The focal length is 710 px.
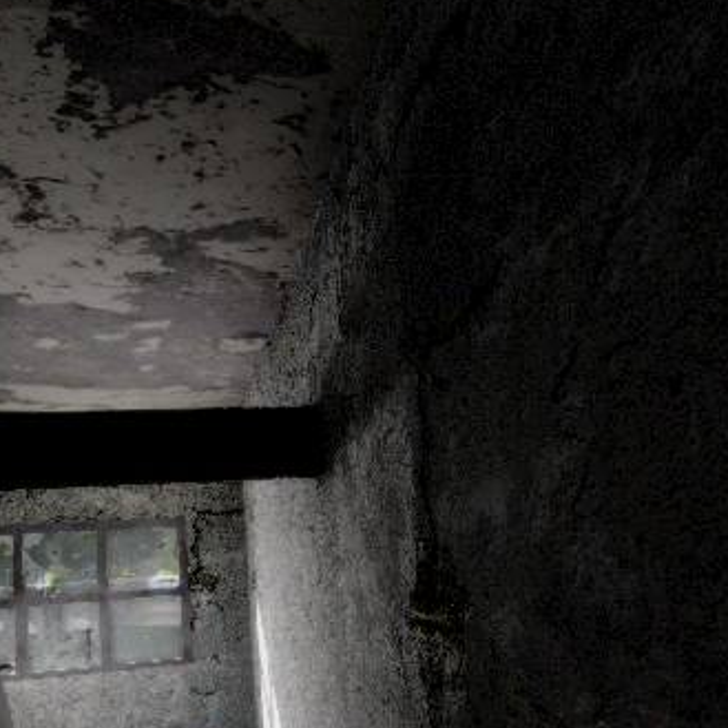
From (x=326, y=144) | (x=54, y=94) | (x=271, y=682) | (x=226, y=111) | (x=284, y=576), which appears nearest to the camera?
(x=54, y=94)

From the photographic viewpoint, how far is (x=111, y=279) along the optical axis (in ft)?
22.1

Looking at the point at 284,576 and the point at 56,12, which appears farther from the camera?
the point at 284,576

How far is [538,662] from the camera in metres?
2.30

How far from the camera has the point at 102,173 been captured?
5.08m

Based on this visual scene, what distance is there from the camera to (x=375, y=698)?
4191mm

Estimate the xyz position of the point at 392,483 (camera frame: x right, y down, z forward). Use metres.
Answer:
(0.16, 0.67, 3.89)

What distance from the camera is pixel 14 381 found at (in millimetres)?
9601

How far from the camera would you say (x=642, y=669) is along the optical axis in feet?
5.89

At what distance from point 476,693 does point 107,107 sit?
384cm

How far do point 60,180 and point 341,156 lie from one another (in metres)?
1.94

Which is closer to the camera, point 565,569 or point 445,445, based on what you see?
point 565,569

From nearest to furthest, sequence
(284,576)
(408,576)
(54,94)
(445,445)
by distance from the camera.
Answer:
(445,445)
(408,576)
(54,94)
(284,576)

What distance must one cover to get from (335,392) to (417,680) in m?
2.31

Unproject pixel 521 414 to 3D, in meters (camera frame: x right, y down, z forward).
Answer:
(0.54, 0.19, 2.50)

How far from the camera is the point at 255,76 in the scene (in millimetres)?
4328

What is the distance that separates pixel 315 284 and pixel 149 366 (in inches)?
172

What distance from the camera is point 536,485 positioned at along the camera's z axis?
237cm

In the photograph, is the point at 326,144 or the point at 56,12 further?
the point at 326,144

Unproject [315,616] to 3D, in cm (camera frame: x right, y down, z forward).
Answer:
(-43, 225, 602)

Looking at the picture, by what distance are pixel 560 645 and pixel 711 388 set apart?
1.00m

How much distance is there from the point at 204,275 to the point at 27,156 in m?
2.20

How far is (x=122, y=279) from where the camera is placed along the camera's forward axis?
676 cm
